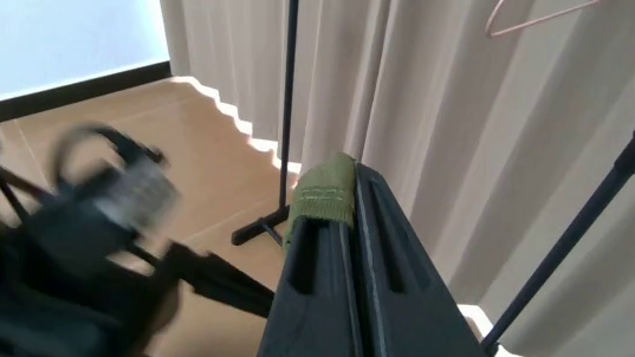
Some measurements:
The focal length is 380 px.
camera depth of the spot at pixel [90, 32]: 1.6 m
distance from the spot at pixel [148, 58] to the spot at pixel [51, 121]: 0.5 m
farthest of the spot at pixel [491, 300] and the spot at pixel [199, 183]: the spot at pixel [199, 183]
